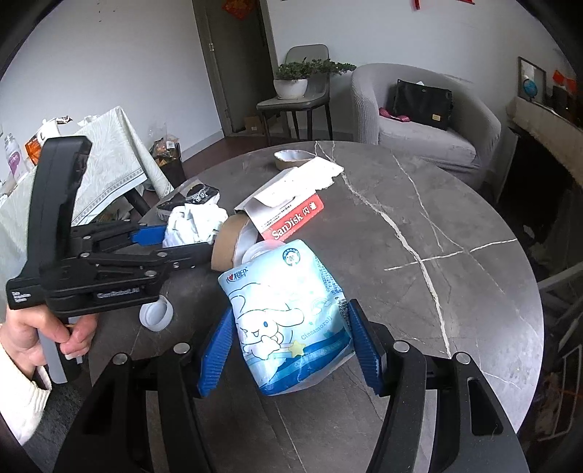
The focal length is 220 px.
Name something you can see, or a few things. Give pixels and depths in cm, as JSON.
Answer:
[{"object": "round table", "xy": [456, 204], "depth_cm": 20.5}, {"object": "torn card packet", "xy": [295, 218], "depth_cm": 20.7}, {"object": "tissue pack", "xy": [292, 320], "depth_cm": 10.7}]

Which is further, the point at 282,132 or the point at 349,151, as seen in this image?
the point at 282,132

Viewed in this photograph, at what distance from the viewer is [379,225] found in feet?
0.65

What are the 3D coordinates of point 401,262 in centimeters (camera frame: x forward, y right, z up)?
(16.5, 8.9, -1.4)

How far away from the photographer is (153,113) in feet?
4.79

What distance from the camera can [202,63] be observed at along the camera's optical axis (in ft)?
5.17

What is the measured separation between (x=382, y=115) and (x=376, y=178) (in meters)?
1.01

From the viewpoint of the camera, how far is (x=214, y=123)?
2.08 meters

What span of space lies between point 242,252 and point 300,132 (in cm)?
181.4

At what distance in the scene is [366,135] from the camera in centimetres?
80.7

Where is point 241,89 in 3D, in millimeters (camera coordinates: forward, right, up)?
(2008, -546, 1739)

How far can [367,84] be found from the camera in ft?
2.42

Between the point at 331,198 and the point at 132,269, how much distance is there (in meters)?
0.20

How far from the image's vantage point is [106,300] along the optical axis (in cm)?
9.2

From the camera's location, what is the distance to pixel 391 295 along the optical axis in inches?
5.79

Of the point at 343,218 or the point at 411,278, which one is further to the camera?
the point at 343,218

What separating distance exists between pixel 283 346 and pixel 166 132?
187.1 cm
